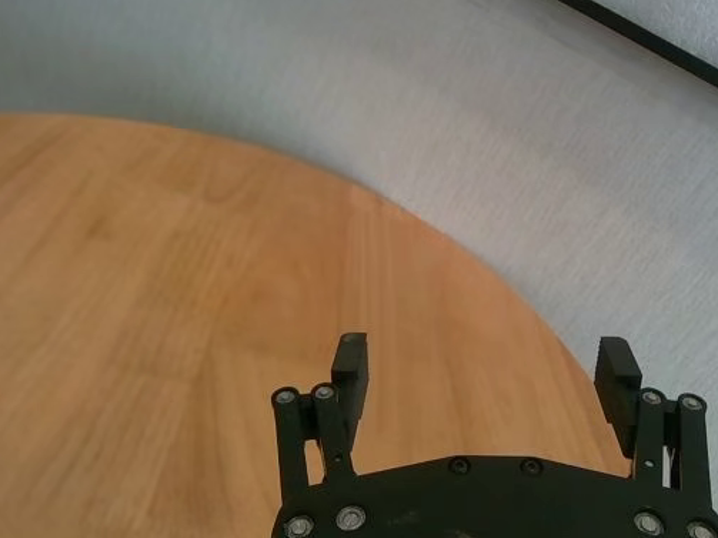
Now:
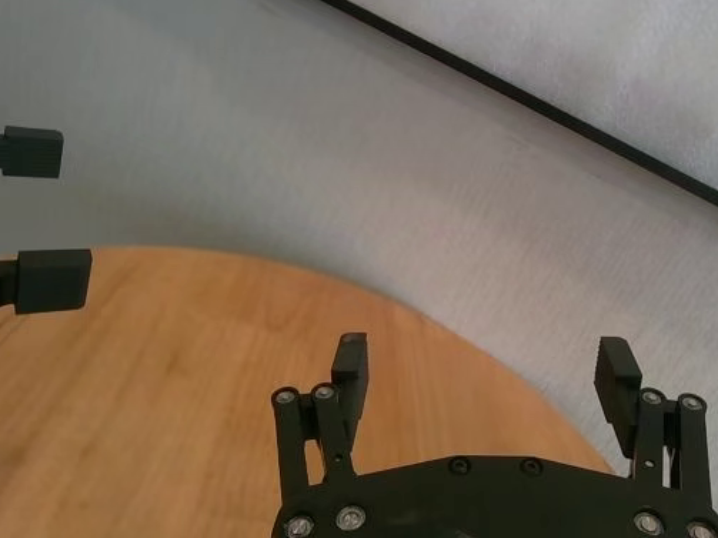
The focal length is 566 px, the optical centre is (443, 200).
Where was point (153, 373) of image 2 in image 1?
[71, 235]
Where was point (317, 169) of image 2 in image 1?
[269, 40]
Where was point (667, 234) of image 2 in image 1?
[636, 107]
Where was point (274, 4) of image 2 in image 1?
out of view
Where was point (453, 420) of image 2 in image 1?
[401, 295]
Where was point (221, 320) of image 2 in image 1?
[155, 189]
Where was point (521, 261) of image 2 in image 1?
[482, 138]
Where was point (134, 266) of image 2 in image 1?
[61, 133]
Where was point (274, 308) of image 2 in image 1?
[217, 182]
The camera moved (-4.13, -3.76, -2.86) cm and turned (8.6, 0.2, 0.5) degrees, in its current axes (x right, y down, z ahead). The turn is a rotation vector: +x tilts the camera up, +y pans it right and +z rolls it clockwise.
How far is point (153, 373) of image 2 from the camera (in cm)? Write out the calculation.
Match in image 1: (71, 235)
Lens distortion: small
Corrected for the turn = (71, 235) rotated by (-8.6, -0.2, -0.5) degrees = (61, 325)
Parallax in x = 61 − 153 = -92 px
Pixels from centre = 61 − 443 = -382 px
Depth = (focal length × move right − pixels from centre × move ahead) ÷ parallax = (566 × (-4.13) − (-382) × (-2.86)) ÷ (-92) = (-2337.58 − 1092.52) ÷ (-92) = -3430.1 ÷ (-92) = 37.3 cm
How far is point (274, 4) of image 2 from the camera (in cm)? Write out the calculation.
Match in image 1: out of view, so can't triangulate
Depth by eye ≈ 58.0 cm
